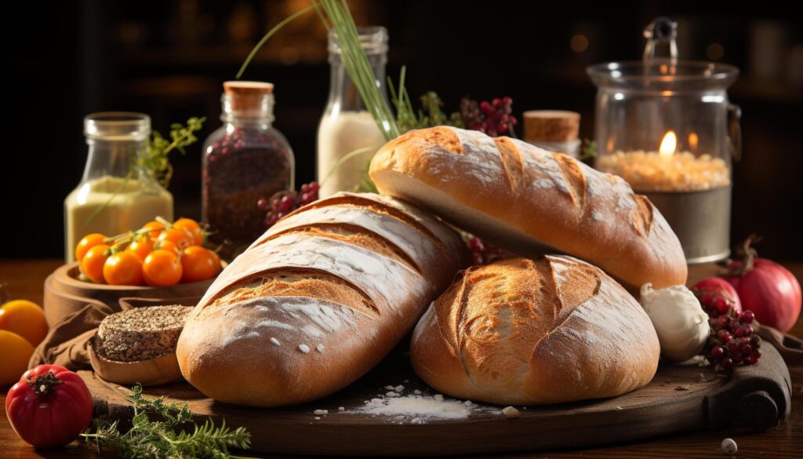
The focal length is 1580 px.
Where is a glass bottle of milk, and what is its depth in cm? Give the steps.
Pixel: (349, 118)
Endpoints: (333, 193), (367, 27)
Span in the image = √((367 − 333)² + (193 − 27)²) = 169 px
Actual span ≈ 14.8 cm
Distance = focal length × actual span ÷ span in the image = 1580 × 14.8 ÷ 169 = 138.4 cm
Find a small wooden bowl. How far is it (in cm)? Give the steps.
Pixel: (85, 293)
Endpoints: (45, 295), (205, 292)
Span in the image = √((205 − 45)² + (295 − 292)²) = 160 px
Actual span ≈ 12.3 cm
Distance = focal length × actual span ÷ span in the image = 1580 × 12.3 ÷ 160 = 121.5 cm
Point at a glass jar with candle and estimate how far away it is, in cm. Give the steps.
Pixel: (672, 139)
Endpoints: (645, 30), (715, 260)
Span in the image = √((715 − 645)² + (260 − 30)²) = 240 px
Actual span ≈ 22.1 cm
Distance = focal length × actual span ÷ span in the image = 1580 × 22.1 ÷ 240 = 145.5 cm
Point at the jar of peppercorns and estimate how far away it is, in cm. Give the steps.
Pixel: (244, 163)
Endpoints: (234, 245), (256, 81)
Span in the image = √((256 − 234)² + (245 − 81)²) = 165 px
Actual span ≈ 14.4 cm
Distance = focal length × actual span ÷ span in the image = 1580 × 14.4 ÷ 165 = 137.9 cm
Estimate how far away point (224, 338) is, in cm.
103.2
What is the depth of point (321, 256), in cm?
110.4
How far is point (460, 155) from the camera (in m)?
1.149
